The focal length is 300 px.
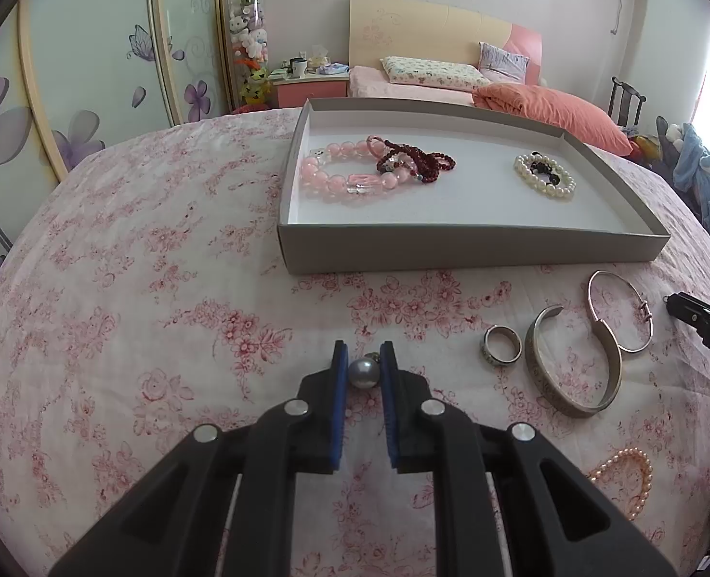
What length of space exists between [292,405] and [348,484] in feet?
0.17

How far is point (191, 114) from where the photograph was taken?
1242mm

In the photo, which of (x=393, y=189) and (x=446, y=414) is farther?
(x=393, y=189)

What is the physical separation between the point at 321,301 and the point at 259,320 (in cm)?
3.3

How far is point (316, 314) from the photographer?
14.4 cm

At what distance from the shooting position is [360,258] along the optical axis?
14.9 centimetres

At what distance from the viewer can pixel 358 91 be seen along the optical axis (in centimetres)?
133.4

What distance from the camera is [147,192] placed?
21.6 cm

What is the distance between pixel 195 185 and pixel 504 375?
0.26 meters

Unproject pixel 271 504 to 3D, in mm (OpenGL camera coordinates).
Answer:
(-16, -41, -43)

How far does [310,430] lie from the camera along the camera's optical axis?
0.07 meters

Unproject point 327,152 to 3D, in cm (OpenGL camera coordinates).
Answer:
(-2.3, 11.1, -22.4)

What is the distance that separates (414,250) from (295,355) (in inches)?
3.02

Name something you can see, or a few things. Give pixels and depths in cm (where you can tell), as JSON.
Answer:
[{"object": "dark red bead string", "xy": [422, 161]}, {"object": "orange duvet", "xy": [547, 105], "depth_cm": 83.4}, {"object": "grey tray", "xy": [460, 247], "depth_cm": 14.6}, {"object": "pink bead bracelet", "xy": [335, 177]}, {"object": "white pearl bracelet", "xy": [545, 177]}, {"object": "pink floral cloth", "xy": [148, 303], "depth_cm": 14.4}]

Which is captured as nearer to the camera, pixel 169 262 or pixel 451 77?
pixel 169 262

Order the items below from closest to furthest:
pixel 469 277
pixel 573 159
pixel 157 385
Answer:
pixel 157 385 < pixel 469 277 < pixel 573 159

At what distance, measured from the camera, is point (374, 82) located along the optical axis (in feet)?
4.53

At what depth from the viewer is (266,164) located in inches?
9.17
